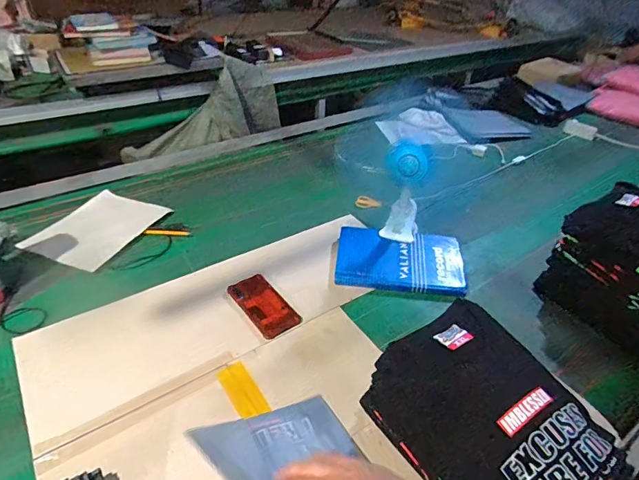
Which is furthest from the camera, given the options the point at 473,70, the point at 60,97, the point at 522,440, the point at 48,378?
the point at 473,70

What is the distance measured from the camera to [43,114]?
170.0 cm

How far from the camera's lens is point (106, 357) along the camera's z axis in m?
0.775

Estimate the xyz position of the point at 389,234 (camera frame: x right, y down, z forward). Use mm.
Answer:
(166, -14, 1002)

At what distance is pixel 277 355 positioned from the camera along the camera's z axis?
77.5cm

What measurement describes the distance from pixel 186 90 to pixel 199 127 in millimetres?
153

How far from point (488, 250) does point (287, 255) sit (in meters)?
0.478

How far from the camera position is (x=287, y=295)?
0.888m

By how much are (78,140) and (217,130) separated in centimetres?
55.4

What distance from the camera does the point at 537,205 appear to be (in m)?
0.996

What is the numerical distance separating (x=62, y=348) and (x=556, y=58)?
2.449m

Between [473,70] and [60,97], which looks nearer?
[60,97]

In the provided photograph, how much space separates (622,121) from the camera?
5.894 feet

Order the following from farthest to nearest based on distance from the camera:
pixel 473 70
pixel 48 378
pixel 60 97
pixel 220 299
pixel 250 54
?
pixel 250 54 > pixel 473 70 > pixel 60 97 > pixel 220 299 > pixel 48 378

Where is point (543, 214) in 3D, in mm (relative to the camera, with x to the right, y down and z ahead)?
(515, -58, 956)

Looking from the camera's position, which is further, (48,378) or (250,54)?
(250,54)

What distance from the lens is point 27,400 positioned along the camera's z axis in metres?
0.704

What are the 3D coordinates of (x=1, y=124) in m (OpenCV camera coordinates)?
(-1.145, -0.415, 1.609)

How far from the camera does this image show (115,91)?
1.734 m

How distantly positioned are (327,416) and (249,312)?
0.265m

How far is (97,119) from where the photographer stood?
5.852 feet

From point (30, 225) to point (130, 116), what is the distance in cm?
90.1

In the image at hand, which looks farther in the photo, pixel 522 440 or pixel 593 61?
pixel 593 61
